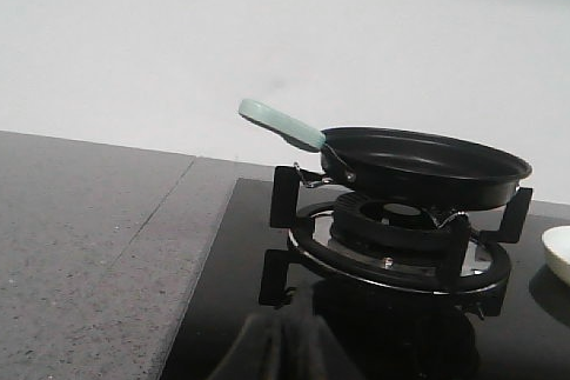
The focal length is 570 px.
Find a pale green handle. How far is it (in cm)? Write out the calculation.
Pixel: (302, 135)
Opposite edges: (240, 104), (322, 145)
Span in pixels = √((322 - 240)² + (145 - 104)²) = 92 px
True span ≈ 6.0 cm
Distance from the camera = focal length × true span / span in pixels = 570 × 6.0 / 92 = 37.2 cm
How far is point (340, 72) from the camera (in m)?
0.698
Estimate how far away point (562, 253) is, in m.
0.479
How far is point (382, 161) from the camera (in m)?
0.501
